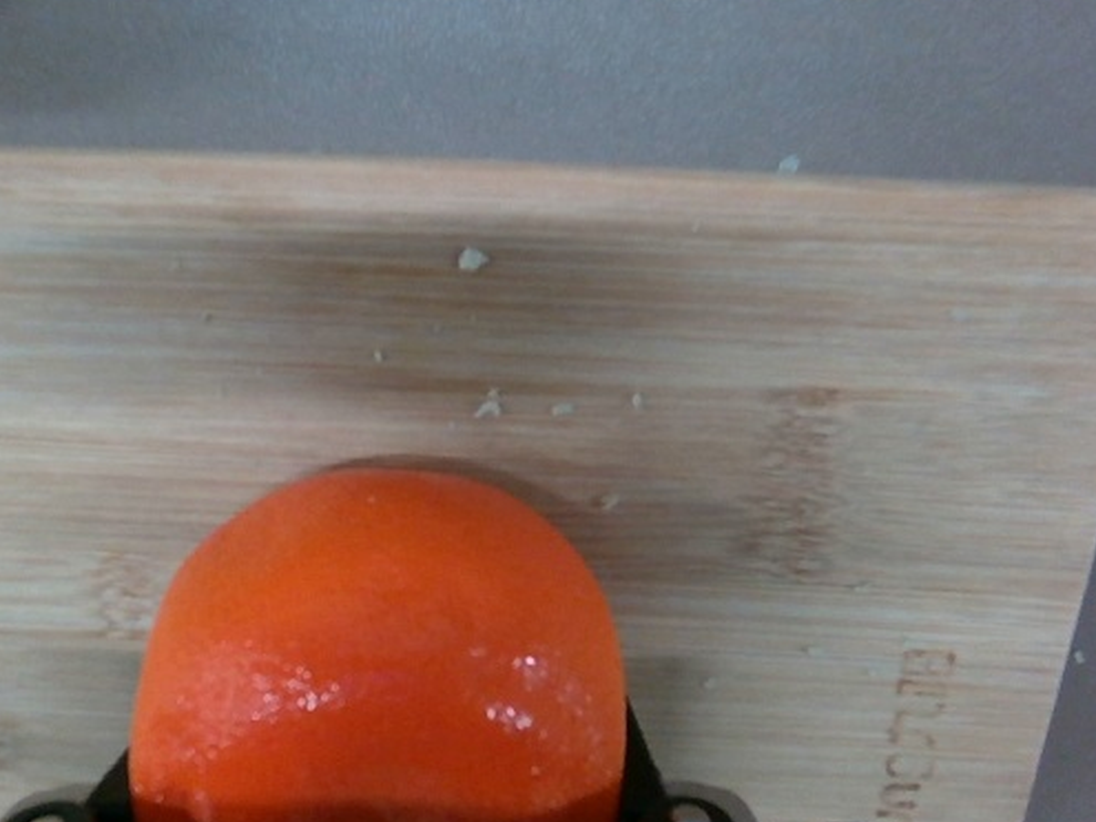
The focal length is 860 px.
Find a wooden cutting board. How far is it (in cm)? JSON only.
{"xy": [820, 413], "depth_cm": 14.8}
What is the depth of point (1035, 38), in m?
0.143
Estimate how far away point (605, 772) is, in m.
0.116
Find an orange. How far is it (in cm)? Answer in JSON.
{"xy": [381, 712], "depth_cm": 10.5}
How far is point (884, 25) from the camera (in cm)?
14.3
